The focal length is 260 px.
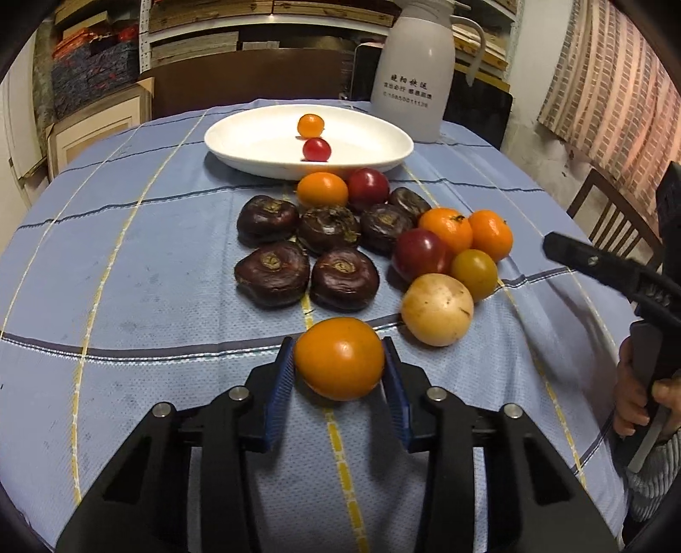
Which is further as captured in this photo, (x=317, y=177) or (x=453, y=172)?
(x=453, y=172)

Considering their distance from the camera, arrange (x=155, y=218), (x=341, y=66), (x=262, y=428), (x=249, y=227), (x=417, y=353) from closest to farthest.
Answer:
1. (x=262, y=428)
2. (x=417, y=353)
3. (x=249, y=227)
4. (x=155, y=218)
5. (x=341, y=66)

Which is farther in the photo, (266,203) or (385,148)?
(385,148)

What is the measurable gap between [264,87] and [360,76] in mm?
412

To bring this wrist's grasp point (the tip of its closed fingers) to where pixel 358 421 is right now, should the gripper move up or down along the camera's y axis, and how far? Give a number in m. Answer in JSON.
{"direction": "down", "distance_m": 0.034}

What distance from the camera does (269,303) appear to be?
0.143 metres

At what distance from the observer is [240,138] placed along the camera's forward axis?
29.6cm

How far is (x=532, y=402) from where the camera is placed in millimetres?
121

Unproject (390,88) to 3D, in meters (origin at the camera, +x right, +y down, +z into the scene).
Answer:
(0.090, -0.320, 0.345)

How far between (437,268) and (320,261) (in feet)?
0.239

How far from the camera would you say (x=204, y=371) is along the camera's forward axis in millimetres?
120

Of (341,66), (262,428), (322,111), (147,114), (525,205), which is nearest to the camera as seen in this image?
(262,428)

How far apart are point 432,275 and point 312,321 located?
7.3 cm

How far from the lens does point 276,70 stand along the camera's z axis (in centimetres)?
81.3

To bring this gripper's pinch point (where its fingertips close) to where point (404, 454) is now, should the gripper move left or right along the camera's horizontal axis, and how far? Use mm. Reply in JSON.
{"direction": "right", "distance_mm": 33}

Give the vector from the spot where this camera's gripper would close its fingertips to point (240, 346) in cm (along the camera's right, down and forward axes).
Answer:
(-5.2, 0.1, 0.2)

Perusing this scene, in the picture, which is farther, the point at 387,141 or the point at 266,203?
the point at 387,141

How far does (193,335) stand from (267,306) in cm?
4.8

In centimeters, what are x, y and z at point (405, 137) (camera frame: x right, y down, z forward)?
(9.0, -18.7, 29.8)

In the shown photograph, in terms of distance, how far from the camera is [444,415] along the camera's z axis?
2.59 inches

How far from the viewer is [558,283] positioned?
20.4cm

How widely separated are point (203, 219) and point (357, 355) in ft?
0.574

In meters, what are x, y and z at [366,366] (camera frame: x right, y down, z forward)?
(0.012, 0.033, 0.097)

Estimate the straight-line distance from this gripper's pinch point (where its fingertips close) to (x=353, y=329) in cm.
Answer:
3.1

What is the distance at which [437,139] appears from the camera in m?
0.421

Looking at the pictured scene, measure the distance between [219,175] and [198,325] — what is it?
0.182 meters

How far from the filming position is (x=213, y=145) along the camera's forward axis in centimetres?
22.9
